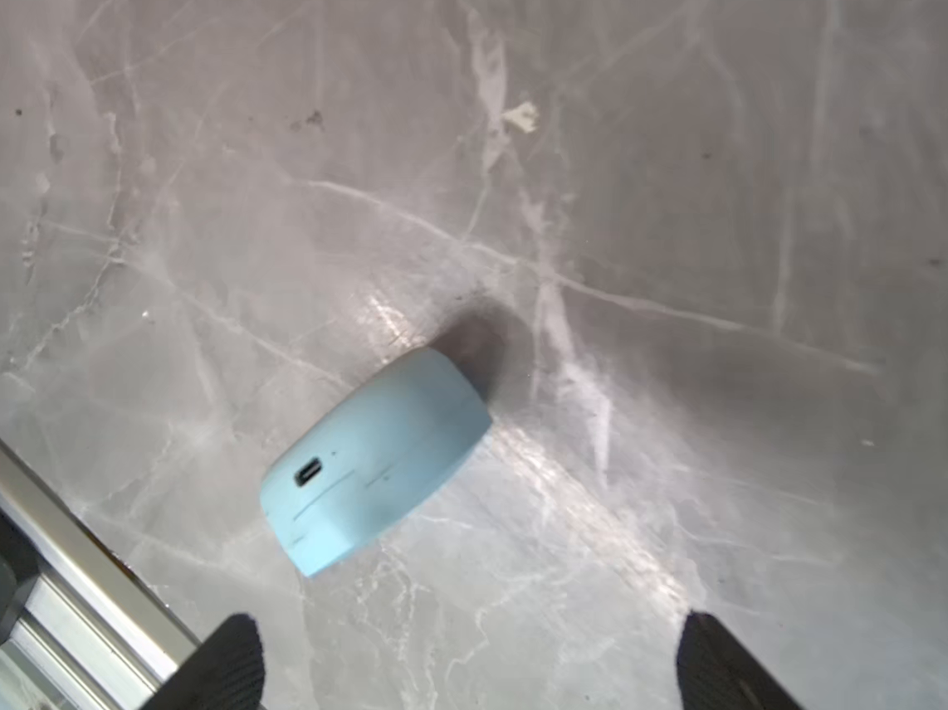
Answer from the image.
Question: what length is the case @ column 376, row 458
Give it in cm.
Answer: about 5.4 cm

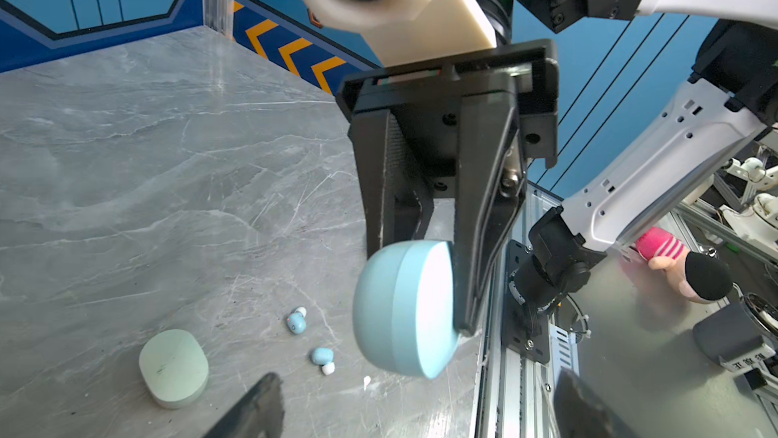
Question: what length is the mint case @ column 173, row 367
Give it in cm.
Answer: about 6.2 cm

